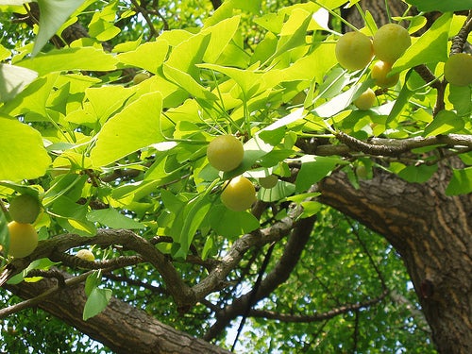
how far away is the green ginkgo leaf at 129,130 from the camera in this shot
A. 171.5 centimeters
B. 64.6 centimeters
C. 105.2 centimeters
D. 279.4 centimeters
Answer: B. 64.6 centimeters
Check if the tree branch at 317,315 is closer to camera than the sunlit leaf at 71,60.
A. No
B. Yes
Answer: A. No
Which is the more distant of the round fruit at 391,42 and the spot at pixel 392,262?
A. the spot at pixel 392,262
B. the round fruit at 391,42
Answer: A. the spot at pixel 392,262
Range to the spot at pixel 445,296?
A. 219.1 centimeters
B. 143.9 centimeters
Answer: B. 143.9 centimeters
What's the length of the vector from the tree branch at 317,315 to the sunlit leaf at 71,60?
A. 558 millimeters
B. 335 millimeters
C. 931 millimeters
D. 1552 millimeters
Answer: D. 1552 millimeters
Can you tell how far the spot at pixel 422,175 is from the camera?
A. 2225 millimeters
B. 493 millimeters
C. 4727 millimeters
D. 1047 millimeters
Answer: D. 1047 millimeters
